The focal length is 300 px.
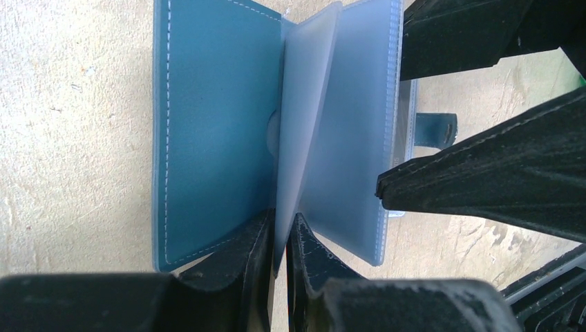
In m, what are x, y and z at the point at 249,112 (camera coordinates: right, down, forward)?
(-0.019, -0.022, 0.122)

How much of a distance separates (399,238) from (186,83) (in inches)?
6.88

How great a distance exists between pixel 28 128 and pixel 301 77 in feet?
0.348

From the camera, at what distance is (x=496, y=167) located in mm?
77

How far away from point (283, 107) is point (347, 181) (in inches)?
1.70

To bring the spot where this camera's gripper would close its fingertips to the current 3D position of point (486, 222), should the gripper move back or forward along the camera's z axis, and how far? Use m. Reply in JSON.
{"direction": "forward", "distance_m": 0.108}

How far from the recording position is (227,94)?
0.369ft

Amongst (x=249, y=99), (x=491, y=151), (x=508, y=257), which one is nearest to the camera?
(x=491, y=151)

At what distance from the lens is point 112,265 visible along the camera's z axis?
13.2cm

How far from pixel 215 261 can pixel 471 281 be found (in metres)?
0.066

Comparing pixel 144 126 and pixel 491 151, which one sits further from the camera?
pixel 144 126

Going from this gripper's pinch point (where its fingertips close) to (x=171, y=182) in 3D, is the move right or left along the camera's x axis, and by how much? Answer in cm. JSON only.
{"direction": "left", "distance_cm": 3.7}

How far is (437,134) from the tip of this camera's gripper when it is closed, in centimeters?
9.9

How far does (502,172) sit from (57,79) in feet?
0.508

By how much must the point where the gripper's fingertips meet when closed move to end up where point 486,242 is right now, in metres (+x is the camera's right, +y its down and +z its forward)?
(0.175, 0.042, 0.113)

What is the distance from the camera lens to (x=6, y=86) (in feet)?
0.353

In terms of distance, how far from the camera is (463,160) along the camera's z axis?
77mm

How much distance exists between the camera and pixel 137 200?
0.132 m

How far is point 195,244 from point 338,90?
0.081 meters

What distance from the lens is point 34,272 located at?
120mm

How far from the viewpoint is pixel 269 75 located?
0.126 m

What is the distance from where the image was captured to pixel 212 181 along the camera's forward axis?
116mm

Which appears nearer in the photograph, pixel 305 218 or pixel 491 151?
pixel 491 151

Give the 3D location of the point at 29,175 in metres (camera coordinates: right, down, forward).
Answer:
(-0.104, 0.003, 0.114)

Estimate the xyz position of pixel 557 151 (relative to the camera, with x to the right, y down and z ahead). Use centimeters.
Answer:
(6.1, -0.4, 7.0)

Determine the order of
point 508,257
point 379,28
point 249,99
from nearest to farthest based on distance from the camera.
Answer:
point 379,28, point 249,99, point 508,257

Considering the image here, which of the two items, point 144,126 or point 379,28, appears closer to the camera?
point 379,28
